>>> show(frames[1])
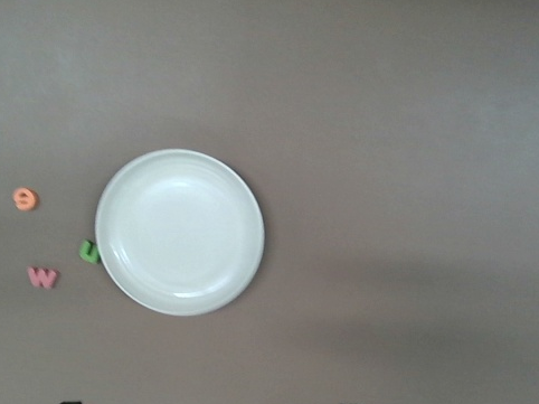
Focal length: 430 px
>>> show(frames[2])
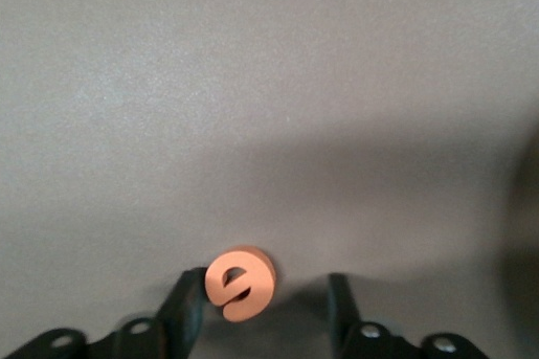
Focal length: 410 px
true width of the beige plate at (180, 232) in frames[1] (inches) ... 7.9
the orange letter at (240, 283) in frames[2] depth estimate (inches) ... 5.8
